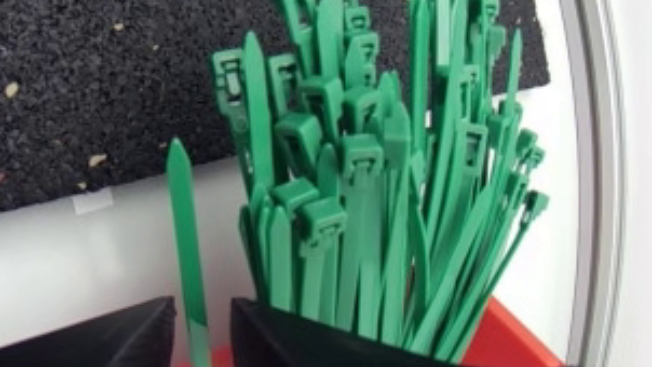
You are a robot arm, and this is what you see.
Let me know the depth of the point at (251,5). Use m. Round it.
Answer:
Roughly 0.18 metres
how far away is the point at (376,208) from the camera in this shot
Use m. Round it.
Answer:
Roughly 0.12 metres
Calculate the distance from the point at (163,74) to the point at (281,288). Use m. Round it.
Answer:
Roughly 0.10 metres
